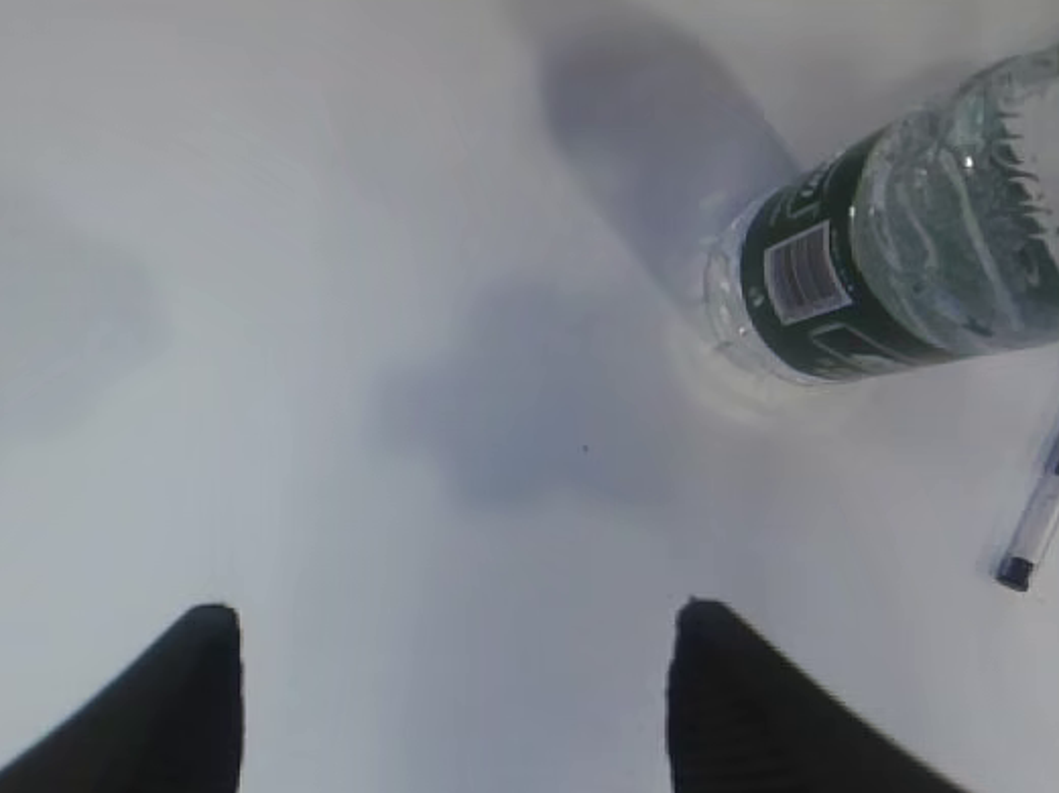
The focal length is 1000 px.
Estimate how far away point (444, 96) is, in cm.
28.6
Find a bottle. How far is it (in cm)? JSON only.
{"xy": [933, 247], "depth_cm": 20.2}
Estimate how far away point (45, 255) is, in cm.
26.1
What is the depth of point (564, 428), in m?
0.287
